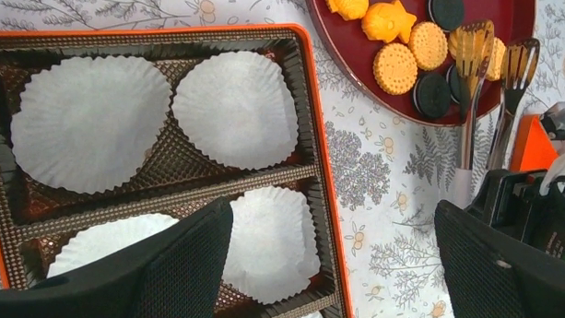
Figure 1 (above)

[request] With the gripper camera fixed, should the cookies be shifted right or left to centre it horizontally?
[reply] Left.
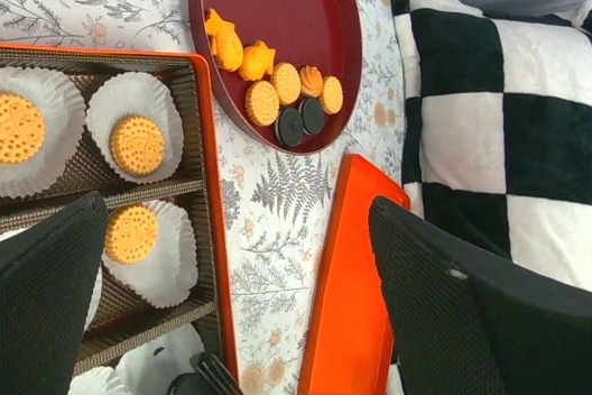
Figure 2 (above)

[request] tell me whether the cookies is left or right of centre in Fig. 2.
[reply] Left.
